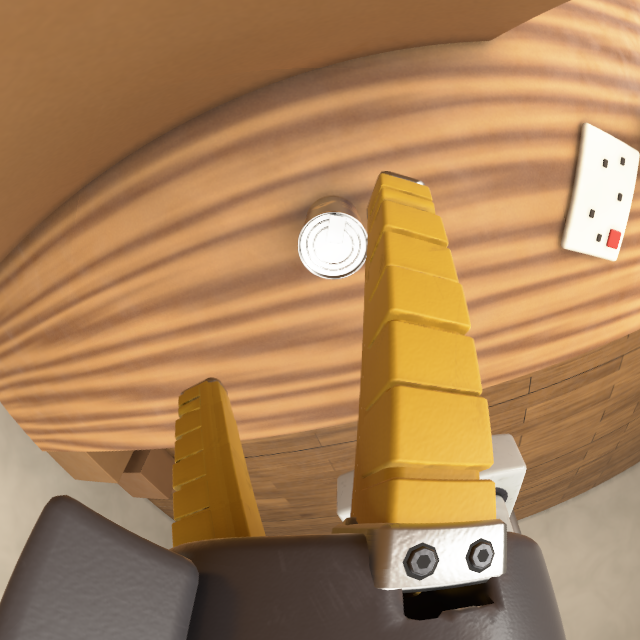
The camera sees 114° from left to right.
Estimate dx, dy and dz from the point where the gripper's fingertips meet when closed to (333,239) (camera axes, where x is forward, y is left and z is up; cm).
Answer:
(12.7, -0.1, 8.5)

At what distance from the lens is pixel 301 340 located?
0.438m

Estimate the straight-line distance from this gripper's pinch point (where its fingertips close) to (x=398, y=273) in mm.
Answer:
84

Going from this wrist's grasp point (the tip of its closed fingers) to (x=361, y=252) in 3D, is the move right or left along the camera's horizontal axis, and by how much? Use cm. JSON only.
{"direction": "right", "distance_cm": 2.6}

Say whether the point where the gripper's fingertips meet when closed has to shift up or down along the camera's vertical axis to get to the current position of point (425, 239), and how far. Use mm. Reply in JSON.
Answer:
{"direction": "up", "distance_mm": 35}

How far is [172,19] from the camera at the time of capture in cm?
9.1

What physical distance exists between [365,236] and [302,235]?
0.054 meters

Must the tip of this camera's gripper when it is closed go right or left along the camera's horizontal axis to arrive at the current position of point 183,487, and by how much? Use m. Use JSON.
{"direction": "left", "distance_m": 0.056}

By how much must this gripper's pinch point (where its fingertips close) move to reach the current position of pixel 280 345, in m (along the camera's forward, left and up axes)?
(0.303, 0.065, -0.019)

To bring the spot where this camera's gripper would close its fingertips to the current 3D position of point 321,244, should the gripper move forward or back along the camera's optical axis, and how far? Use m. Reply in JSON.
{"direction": "forward", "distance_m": 0.132}

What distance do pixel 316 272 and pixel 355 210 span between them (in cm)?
8.9

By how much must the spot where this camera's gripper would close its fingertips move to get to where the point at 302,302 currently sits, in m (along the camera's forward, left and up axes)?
(0.269, 0.033, 0.039)

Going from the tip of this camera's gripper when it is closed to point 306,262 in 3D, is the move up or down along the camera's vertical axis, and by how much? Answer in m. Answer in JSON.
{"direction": "up", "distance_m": 0.067}

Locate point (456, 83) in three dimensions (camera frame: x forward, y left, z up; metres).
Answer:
(0.264, -0.151, 0.261)

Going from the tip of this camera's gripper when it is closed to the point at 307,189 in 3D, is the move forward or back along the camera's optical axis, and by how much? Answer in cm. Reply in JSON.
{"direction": "forward", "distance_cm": 19.7}

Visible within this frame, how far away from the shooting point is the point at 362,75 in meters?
0.269

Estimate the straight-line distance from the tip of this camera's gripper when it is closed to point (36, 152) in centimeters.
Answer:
25.1

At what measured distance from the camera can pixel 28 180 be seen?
6.91 inches

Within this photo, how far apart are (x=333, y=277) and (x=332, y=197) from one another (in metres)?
0.104

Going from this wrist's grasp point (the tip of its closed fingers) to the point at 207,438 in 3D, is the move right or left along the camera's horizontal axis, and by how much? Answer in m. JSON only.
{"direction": "left", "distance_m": 0.052}
